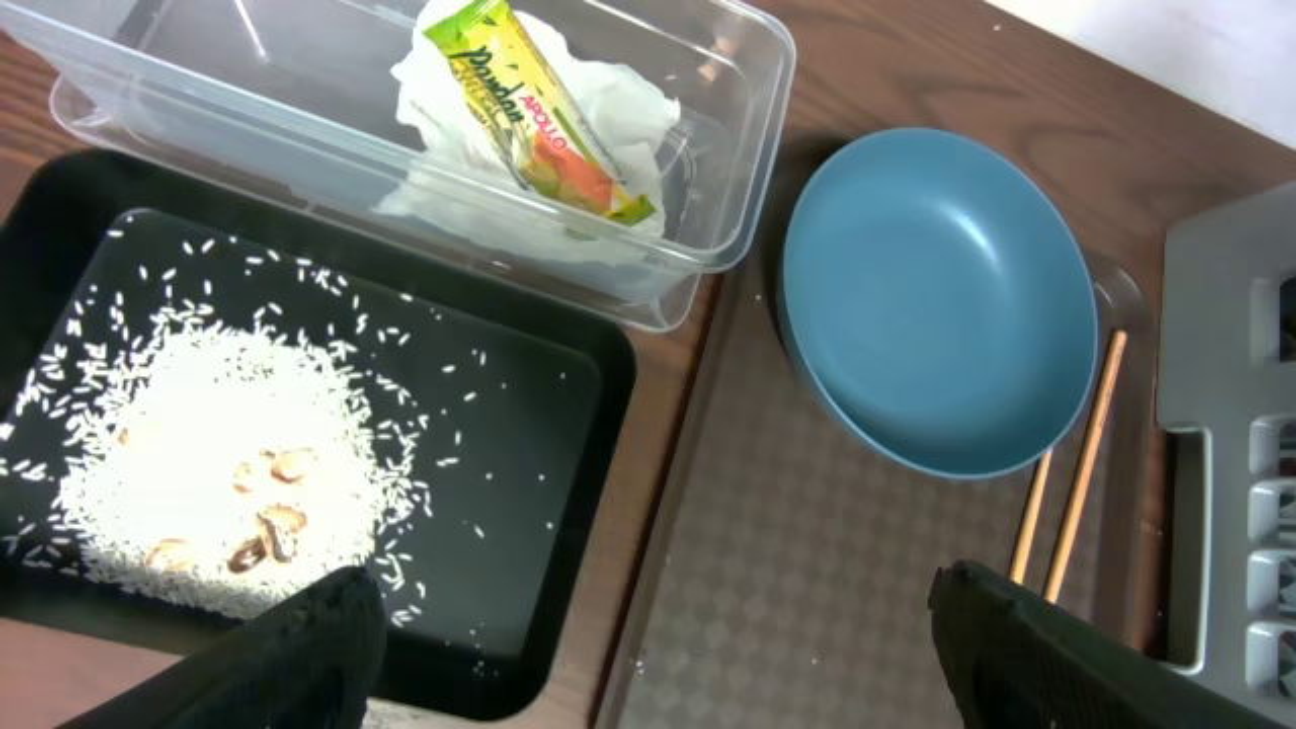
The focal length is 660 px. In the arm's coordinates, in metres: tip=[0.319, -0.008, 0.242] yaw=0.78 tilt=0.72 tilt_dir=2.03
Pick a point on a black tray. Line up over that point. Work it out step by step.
Black tray: pixel (470, 657)
Where the gripper would land: (517, 537)
Gap right in the image: about -0.020 m
Gap up in the image: about -0.055 m
Image right, in the arm's axes = (cos(yaw), sin(yaw)) = (cos(0.78), sin(0.78)) = (0.711, 0.703)
Image up, in the arm's axes = (-sin(yaw), cos(yaw)) = (-0.703, 0.711)
Move = gap right * image right + gap up * image up = -0.020 * (0.711, 0.703) + (-0.055) * (-0.703, 0.711) = (0.024, -0.053) m
Target = tip + move = (0.319, -0.008) + (0.024, -0.053) = (0.343, -0.061) m
Distance to move = sqrt(0.024^2 + (-0.053)^2) = 0.058 m
Lined up before the move (within 0.02 m)? 0.058 >= 0.02, so no
